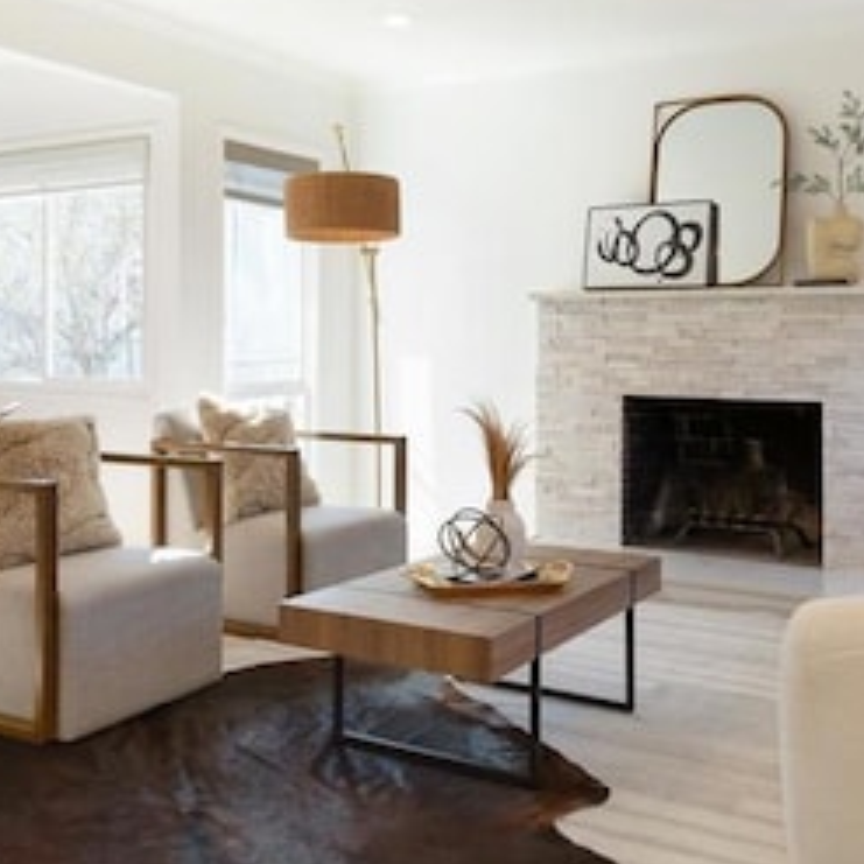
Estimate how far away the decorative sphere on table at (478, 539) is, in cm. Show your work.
Endpoints: (435, 543), (511, 543)
Actual span ≈ 21.6 cm
Span in the image = 511 - 435 = 76 px
Focal length ≈ 1160 px
Depth = focal length · actual span / span in the image = 1160 · 21.6 / 76 = 329.7 cm
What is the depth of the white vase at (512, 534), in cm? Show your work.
Endpoints: (500, 500), (521, 570)
Actual span ≈ 21.2 cm
Span in the image = √((521 - 500)² + (570 - 500)²) = 73 px
Depth = focal length · actual span / span in the image = 1160 · 21.2 / 73 = 336.9 cm
